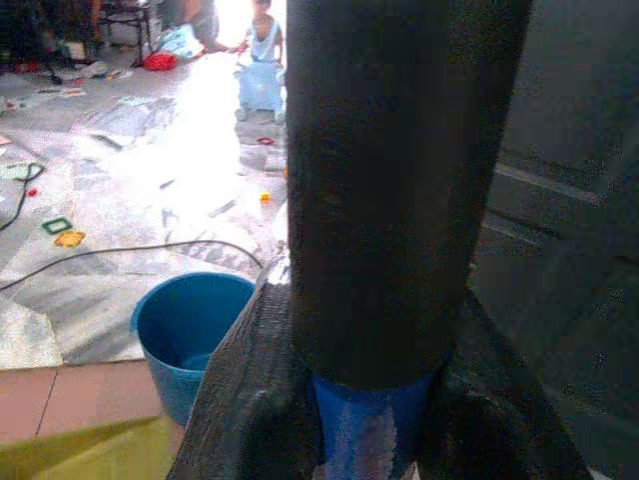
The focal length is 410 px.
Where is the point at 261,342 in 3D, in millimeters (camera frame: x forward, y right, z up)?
(61, -9, -16)

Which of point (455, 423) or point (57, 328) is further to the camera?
point (57, 328)

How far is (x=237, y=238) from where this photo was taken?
4.541 ft

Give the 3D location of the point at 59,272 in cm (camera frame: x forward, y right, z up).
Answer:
(116.2, -73.8, -11.4)

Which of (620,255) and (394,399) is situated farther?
(620,255)

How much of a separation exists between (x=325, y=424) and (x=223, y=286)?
0.85 metres

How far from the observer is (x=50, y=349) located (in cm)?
95.9

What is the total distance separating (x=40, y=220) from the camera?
52.73 inches

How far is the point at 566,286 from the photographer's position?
72.9 centimetres

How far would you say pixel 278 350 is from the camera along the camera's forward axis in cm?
6.0

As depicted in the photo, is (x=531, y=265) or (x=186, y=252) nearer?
(x=531, y=265)

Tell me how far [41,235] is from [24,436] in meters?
0.68

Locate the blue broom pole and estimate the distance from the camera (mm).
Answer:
(368, 429), 61 mm

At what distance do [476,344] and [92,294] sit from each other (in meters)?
1.24

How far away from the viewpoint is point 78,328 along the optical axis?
1.01 meters

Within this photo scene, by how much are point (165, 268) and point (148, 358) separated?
0.53 meters

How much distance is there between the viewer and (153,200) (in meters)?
1.51

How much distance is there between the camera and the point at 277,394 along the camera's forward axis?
0.180 feet
